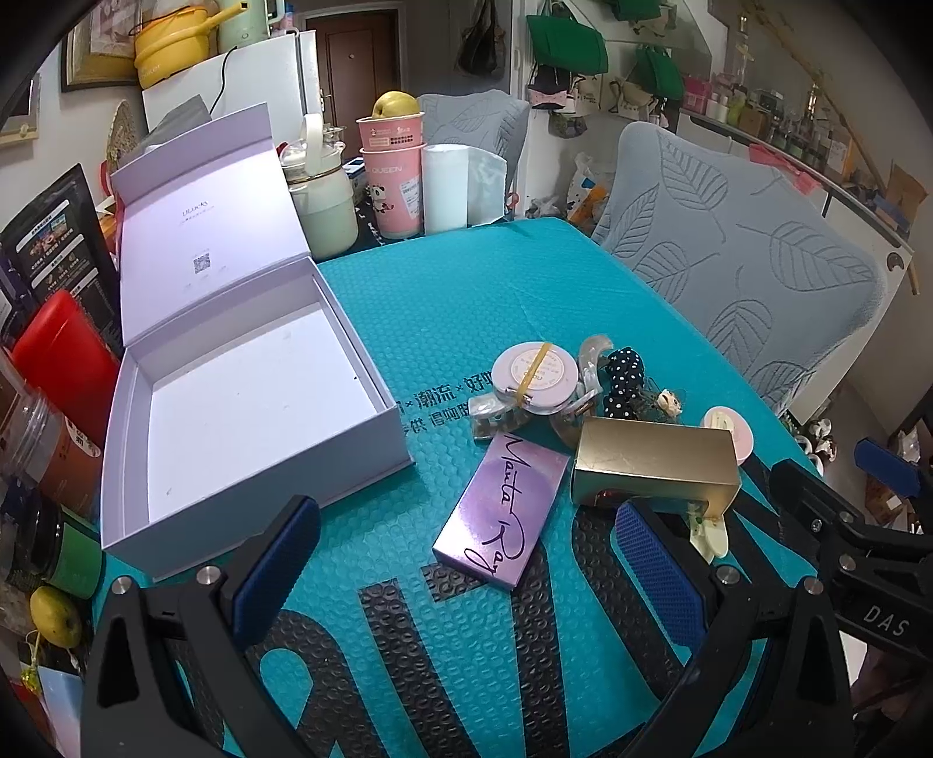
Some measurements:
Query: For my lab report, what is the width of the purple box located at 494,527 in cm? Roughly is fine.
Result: Probably around 5 centimeters.
